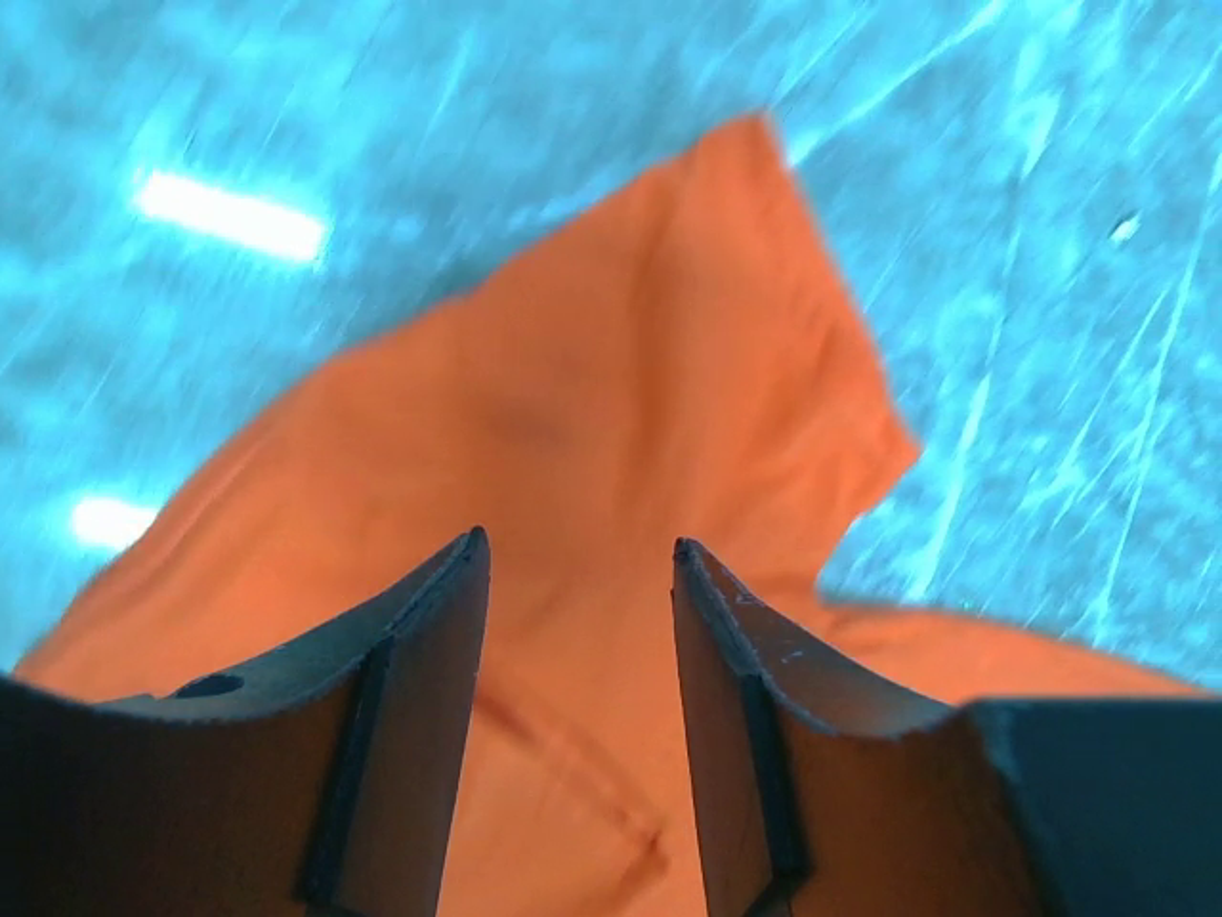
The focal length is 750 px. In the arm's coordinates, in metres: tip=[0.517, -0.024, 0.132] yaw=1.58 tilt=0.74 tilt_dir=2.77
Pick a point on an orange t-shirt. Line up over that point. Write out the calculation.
Orange t-shirt: pixel (663, 373)
Spot straight below the gripper: (489, 450)
Gap right in the picture ≈ 0.062 m
Gap up in the picture ≈ 0.024 m
Picture right, in the arm's axes = (cos(yaw), sin(yaw)) = (cos(1.58), sin(1.58)) = (-0.009, 1.000)
Picture up, in the arm's axes = (-sin(yaw), cos(yaw)) = (-1.000, -0.009)
Move = gap right × picture right + gap up × picture up = 0.062 × (-0.009, 1.000) + 0.024 × (-1.000, -0.009) = (-0.025, 0.062) m
Target = tip + move = (0.517, -0.024) + (-0.025, 0.062) = (0.492, 0.038) m
Distance to move = √((-0.025)² + 0.062²) = 0.067 m
Lined up already (within 0.02 m)? 0.067 ≥ 0.02, so no
